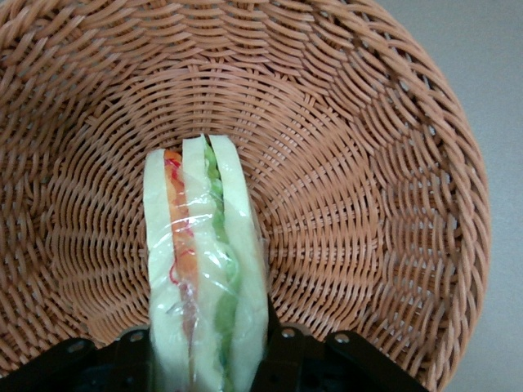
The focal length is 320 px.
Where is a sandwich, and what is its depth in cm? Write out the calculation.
Position in the image: (206, 265)
Endpoints: (147, 267), (264, 261)
Apparent span = √((264 − 147)² + (267 − 261)²) = 117 px
Real span ≈ 4.7 cm
Depth = focal length × real span ÷ apparent span = 320 × 4.7 ÷ 117 = 12.9 cm
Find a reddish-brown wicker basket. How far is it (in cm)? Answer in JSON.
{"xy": [346, 122], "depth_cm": 18.6}
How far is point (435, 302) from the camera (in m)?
0.16
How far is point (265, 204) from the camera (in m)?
0.19
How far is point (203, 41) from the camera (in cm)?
17.2
